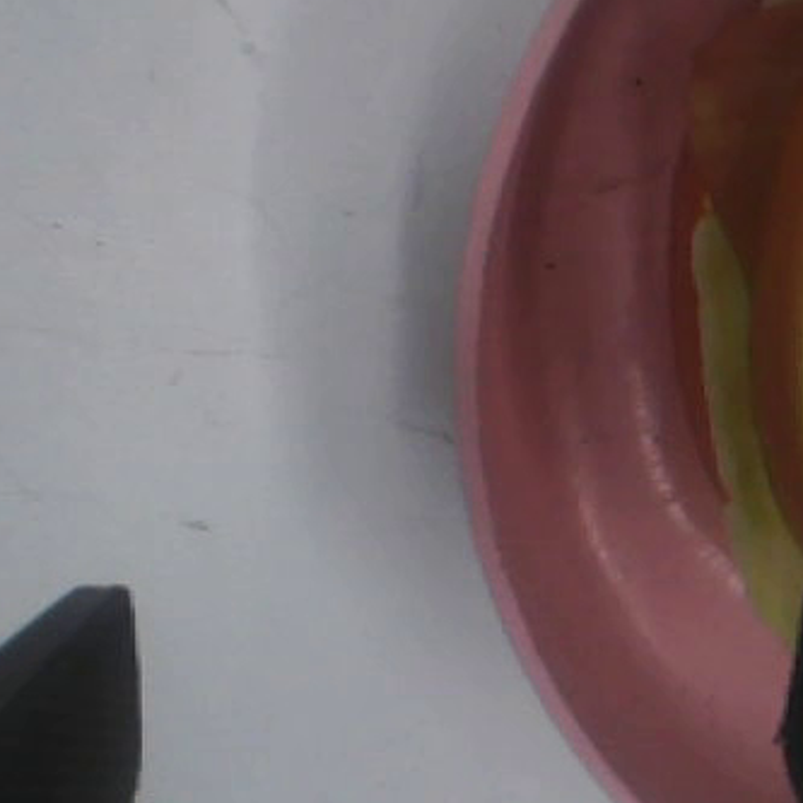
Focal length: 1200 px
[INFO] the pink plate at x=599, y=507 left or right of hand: right
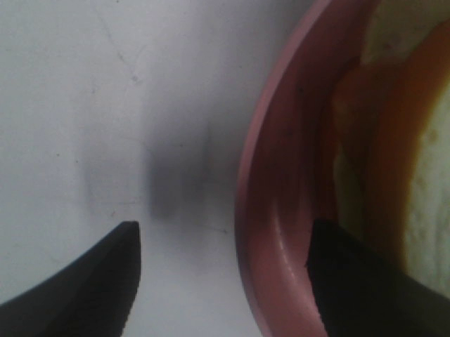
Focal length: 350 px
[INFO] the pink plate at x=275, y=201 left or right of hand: right
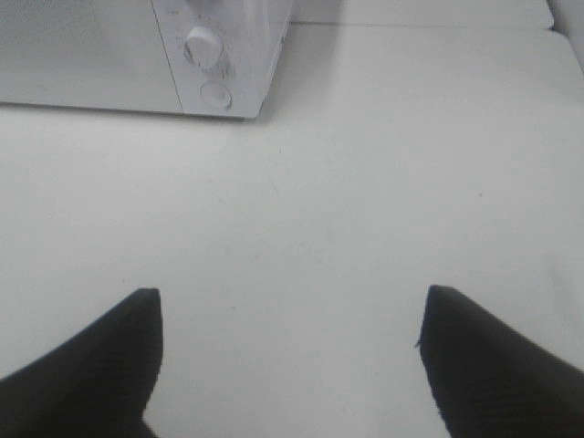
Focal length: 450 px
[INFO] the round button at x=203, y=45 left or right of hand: left
